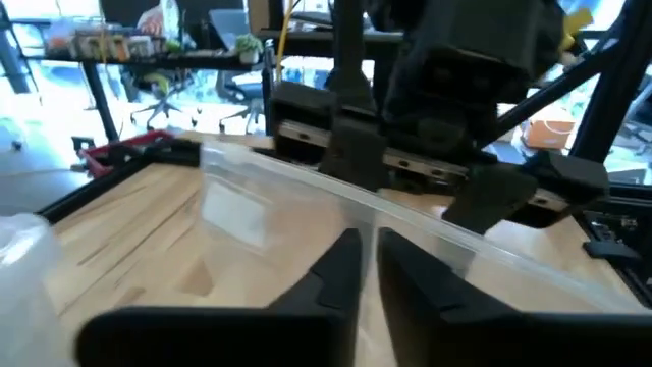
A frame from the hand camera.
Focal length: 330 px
depth check: pixel 132,208 vs pixel 26,74, which is farther
pixel 26,74
Which is closer to where the photo was taken from, pixel 42,46 or pixel 54,110?
pixel 42,46
Where along the depth axis is pixel 392,151, counting from the camera?
193 mm
Quick check: how far is pixel 54,110 from pixel 597,237?
5060 mm
What depth does the camera see pixel 597,237 at?
446 mm
Depth estimate for pixel 537,224, please.
209 mm
What distance separates pixel 42,46 from pixel 537,224?
2924 mm
In three-dimensional space, how far apart are pixel 132,208 and pixel 392,151?
461 mm
